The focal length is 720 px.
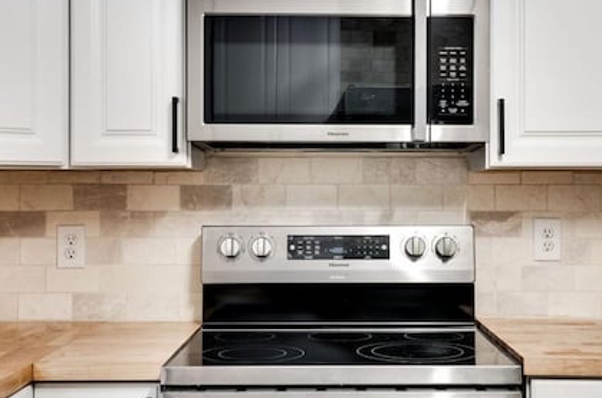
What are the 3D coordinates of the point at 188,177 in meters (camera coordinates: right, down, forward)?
(-0.33, -0.06, 2.14)

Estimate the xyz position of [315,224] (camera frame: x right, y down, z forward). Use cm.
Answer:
(4, 7, 208)

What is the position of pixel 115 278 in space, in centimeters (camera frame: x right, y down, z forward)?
(-55, 23, 215)

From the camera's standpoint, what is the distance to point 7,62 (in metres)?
1.74

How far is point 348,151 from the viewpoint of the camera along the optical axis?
209 centimetres

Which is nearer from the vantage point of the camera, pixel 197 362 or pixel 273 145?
pixel 197 362

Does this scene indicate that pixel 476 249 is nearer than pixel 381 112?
No

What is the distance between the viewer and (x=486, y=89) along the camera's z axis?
1.77 metres

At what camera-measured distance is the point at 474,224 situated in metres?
2.10

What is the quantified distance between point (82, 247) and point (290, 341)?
2.33 ft

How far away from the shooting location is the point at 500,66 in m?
1.79

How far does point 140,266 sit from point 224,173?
37cm

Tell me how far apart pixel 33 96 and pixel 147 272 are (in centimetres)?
62

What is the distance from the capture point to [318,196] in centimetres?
212

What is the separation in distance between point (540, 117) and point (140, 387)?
1.16 metres

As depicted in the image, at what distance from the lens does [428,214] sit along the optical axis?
2112 millimetres

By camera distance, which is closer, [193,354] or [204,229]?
[193,354]

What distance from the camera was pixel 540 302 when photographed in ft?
6.85

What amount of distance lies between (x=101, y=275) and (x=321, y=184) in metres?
0.70

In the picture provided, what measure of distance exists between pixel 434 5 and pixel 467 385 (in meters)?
0.92

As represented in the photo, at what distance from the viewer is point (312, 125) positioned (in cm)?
179
